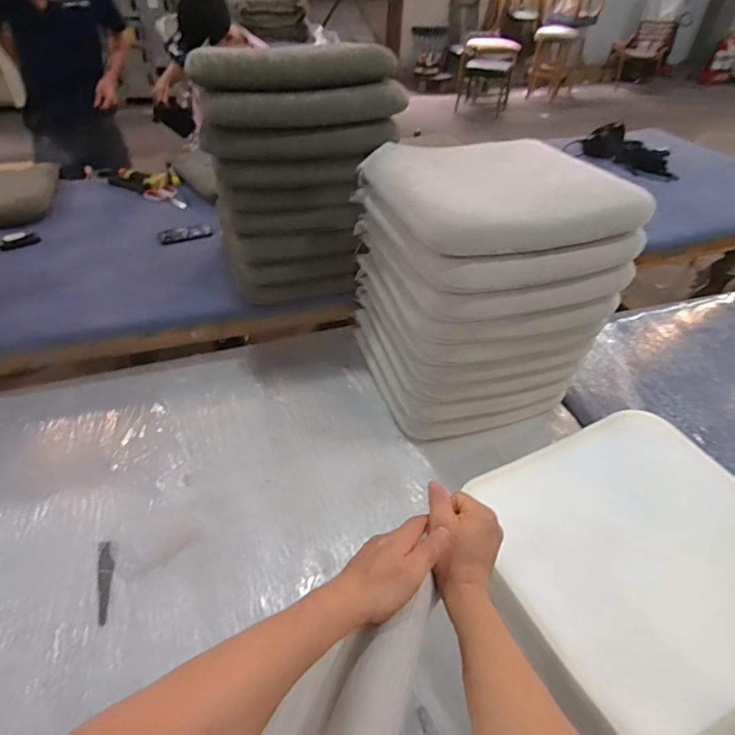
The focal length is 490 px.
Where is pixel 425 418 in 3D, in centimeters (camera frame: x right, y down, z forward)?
(13.2, 11.6, 110.1)

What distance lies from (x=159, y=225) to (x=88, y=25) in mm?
954

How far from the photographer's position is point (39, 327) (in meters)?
1.30

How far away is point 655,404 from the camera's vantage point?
49.34 inches

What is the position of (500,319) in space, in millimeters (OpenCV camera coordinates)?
(255, -91, 930)

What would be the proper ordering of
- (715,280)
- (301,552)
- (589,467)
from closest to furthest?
(589,467) → (301,552) → (715,280)

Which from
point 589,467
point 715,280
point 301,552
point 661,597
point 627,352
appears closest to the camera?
point 661,597

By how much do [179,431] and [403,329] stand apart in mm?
575

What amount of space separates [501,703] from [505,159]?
0.91 meters

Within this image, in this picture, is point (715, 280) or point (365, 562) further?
point (715, 280)

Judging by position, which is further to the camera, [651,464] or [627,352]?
[627,352]

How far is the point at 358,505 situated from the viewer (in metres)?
1.02

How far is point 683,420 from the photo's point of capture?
47.55 inches

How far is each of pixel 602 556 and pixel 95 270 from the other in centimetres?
149.9

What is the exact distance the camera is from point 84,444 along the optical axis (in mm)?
1114

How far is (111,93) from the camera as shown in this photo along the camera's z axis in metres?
1.95

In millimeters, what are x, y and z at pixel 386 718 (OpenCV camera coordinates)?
(16, 293, 405)

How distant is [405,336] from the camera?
1.03 meters

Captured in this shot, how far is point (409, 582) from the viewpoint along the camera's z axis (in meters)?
0.47

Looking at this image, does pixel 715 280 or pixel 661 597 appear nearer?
pixel 661 597

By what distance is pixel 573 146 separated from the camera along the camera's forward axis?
7.521 ft

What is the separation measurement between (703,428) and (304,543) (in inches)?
39.06

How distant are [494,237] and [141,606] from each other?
0.88 metres
